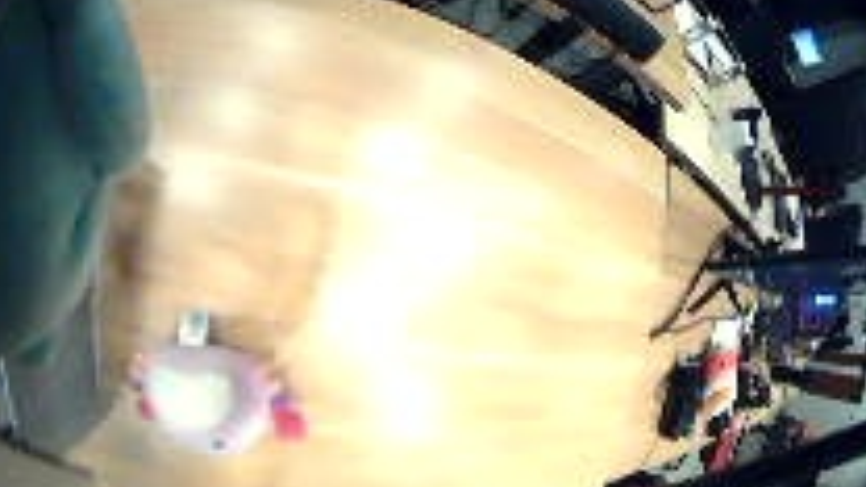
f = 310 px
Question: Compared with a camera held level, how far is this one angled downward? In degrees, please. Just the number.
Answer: 72

